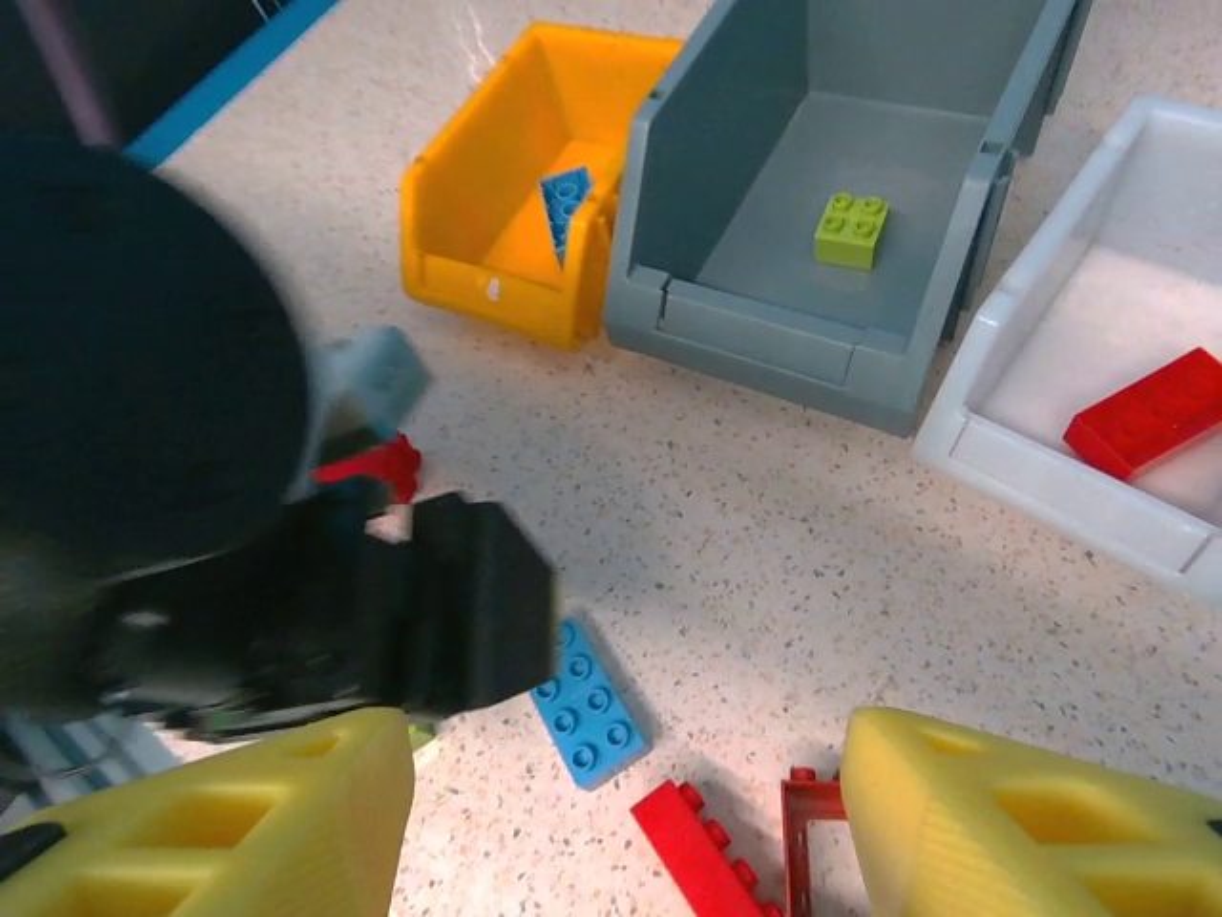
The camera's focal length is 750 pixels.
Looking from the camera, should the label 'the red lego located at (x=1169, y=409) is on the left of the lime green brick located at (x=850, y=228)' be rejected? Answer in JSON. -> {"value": "yes"}
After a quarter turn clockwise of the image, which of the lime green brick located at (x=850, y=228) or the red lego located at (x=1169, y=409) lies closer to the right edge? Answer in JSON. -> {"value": "the lime green brick"}
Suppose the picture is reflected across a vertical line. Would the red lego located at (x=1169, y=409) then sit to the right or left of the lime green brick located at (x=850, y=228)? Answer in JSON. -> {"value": "left"}
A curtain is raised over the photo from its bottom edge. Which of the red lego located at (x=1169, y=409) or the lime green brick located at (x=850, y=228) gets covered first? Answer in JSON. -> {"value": "the red lego"}
